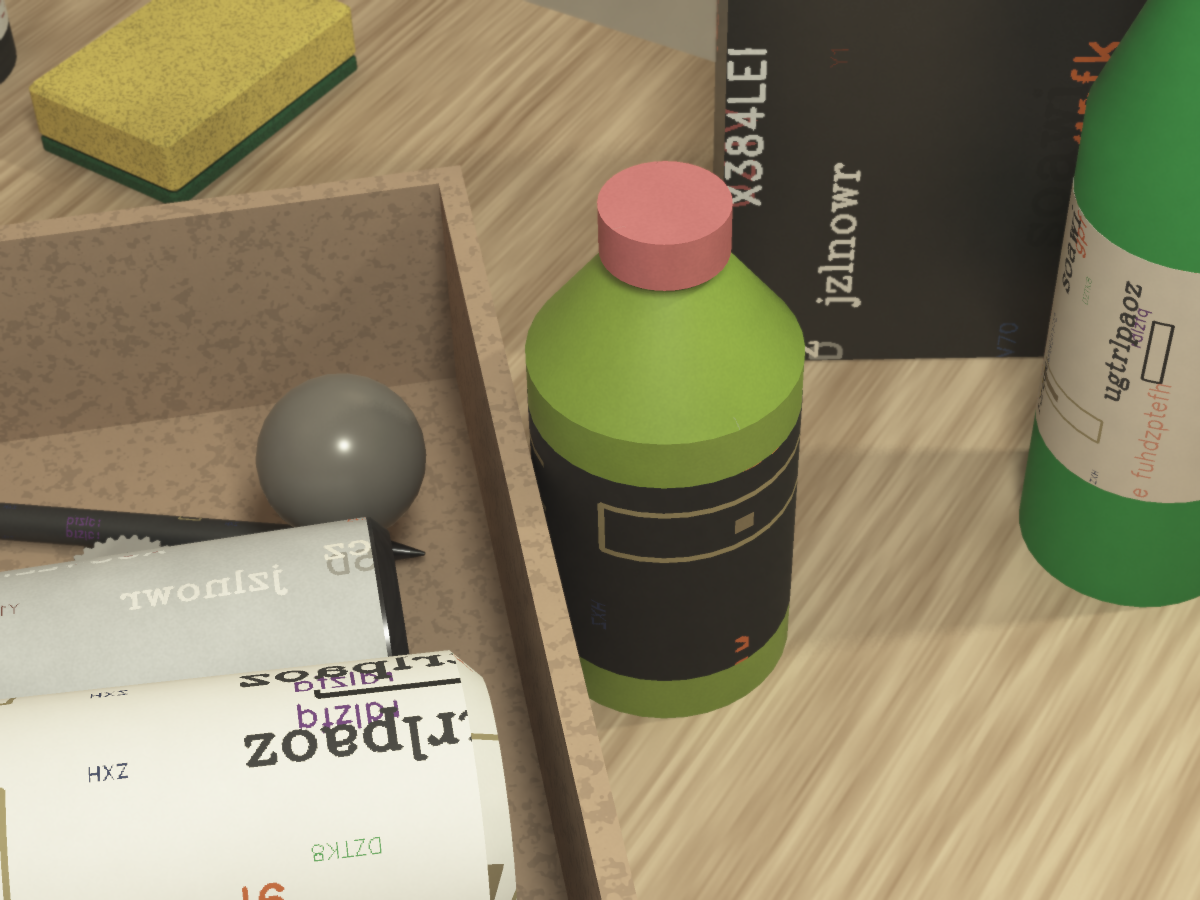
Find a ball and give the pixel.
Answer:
(340,452)

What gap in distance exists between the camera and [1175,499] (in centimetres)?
54.9

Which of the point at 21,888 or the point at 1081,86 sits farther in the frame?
the point at 1081,86

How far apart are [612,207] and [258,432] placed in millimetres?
188

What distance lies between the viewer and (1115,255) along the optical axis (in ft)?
1.664

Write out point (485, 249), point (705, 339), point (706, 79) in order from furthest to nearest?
1. point (706, 79)
2. point (485, 249)
3. point (705, 339)

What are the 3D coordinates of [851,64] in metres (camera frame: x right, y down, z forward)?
(0.067, -0.102, 0.575)

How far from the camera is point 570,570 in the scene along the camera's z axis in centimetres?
52.9

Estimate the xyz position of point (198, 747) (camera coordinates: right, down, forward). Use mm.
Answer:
(-80, 59, 429)

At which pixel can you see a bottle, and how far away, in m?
[668, 449], 0.487 m

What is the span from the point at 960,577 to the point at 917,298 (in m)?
0.091

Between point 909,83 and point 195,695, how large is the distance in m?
0.261

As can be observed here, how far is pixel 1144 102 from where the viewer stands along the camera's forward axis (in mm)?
484

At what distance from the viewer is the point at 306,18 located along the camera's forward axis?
29.12 inches

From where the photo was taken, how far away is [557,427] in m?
0.498

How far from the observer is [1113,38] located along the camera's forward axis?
22.44 inches

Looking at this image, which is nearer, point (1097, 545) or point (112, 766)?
point (112, 766)

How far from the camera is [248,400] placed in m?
0.635

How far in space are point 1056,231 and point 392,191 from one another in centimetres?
18.8
